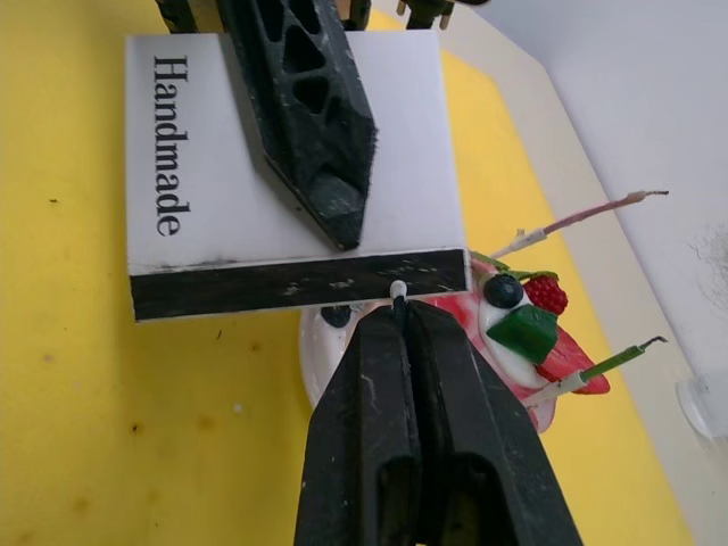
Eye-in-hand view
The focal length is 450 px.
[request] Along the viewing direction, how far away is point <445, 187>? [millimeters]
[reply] 113mm from the camera.
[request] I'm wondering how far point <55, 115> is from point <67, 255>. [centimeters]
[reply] That's roughly 6.3cm.
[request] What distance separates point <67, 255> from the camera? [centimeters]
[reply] Depth: 15.7cm.
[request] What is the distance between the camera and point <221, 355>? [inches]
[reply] Estimated at 6.9in.
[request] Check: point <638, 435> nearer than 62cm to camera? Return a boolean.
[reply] True
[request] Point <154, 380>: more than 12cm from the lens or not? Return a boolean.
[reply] True
